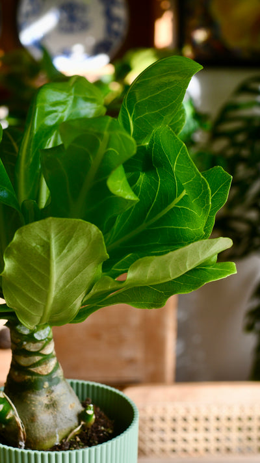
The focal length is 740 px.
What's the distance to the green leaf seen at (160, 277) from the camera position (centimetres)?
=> 71.4 cm
